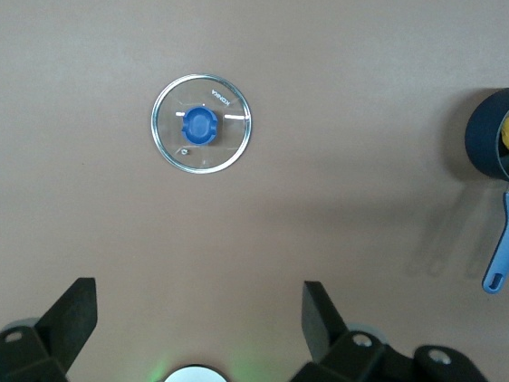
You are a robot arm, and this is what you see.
[INFO] TCP approach distance the blue knob @ (199, 119): 40.3 cm
[INFO] Own-frame vertical gripper shift toward the blue knob @ (199, 119): up
[INFO] the blue knob @ (199, 119) left or right of hand: left
